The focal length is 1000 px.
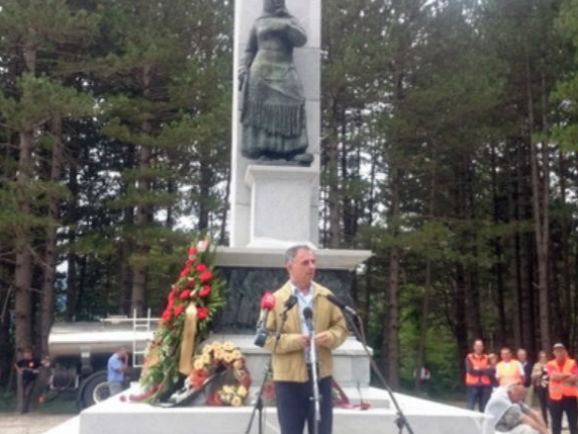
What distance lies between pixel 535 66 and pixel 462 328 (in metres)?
11.0

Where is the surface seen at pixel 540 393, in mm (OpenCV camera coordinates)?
(4059, 2842, 16160)

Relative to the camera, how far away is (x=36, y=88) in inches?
824

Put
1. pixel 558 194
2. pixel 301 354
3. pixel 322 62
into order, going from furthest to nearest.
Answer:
pixel 558 194 > pixel 322 62 > pixel 301 354

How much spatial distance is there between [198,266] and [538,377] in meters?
7.71

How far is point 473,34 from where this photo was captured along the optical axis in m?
27.3

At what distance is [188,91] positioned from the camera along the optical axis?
24000 millimetres

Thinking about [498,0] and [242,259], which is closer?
[242,259]

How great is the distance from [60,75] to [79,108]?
3.20m

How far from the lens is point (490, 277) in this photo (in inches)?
1419

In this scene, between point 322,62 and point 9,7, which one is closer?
point 9,7

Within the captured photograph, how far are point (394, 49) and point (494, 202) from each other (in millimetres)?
10377

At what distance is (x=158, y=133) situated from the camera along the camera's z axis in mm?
25321

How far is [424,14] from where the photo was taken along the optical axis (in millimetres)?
26838

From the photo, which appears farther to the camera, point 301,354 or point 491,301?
point 491,301

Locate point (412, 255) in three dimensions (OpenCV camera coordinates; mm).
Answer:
(3771, 1170, 30472)

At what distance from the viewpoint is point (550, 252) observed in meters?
33.2

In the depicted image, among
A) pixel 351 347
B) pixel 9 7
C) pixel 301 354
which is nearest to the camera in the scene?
pixel 301 354

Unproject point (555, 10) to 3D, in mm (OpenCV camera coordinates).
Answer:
(7400, -5729, 27761)

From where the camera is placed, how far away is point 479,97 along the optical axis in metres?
25.5

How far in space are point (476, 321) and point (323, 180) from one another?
35.4ft

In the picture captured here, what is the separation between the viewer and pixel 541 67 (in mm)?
27906

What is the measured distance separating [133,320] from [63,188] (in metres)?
3.81
